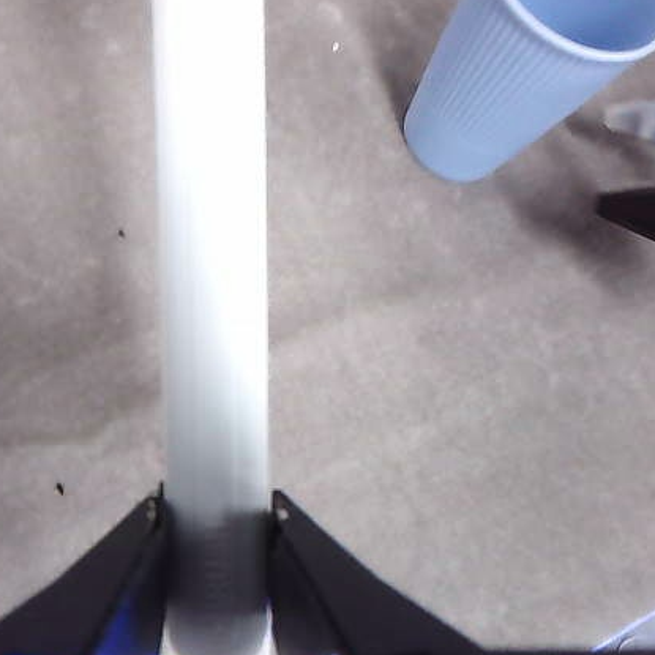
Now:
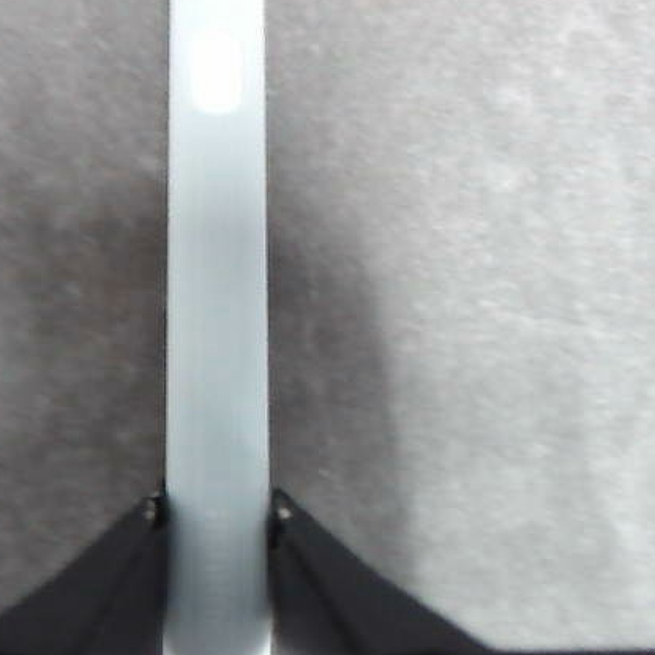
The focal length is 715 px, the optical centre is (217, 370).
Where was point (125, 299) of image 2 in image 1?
[99, 321]
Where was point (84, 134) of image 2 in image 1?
[58, 256]
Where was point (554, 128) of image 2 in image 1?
[272, 189]
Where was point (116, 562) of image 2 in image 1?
on the gripper
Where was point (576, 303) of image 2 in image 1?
[303, 266]
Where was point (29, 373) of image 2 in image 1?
[68, 364]
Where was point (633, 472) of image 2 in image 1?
[347, 333]
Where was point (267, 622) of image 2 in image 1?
moved
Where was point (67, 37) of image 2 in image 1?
[36, 214]
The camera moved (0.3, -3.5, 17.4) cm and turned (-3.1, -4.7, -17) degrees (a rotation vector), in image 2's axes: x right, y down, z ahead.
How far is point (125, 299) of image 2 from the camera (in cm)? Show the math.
In image 1: (99, 321)
Lens distortion: small
With the camera's turn undone = (99, 321) rotated by (3.1, 4.7, 17) degrees = (182, 259)
Shift in x = 182 - 125 = 57 px
Pixels from centre = 182 - 217 = -35 px
Depth = (focal length · move right - pixels from centre · move ahead) / shift = (715 · 0.3 - (-35) · 17.4) / 57 = (214.5 - (-609)) / 57 = 823.5 / 57 = 14.4 cm
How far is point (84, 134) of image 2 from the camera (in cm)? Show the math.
In image 1: (58, 256)
Lens distortion: small
With the camera's turn undone = (58, 256) rotated by (3.1, 4.7, 17) degrees = (162, 185)
Shift in x = 162 - 84 = 78 px
Pixels from centre = 162 - 217 = -55 px
Depth = (focal length · move right - pixels from centre · move ahead) / shift = (715 · 0.3 - (-55) · 17.4) / 78 = (214.5 - (-957)) / 78 = 1171.5 / 78 = 15.0 cm
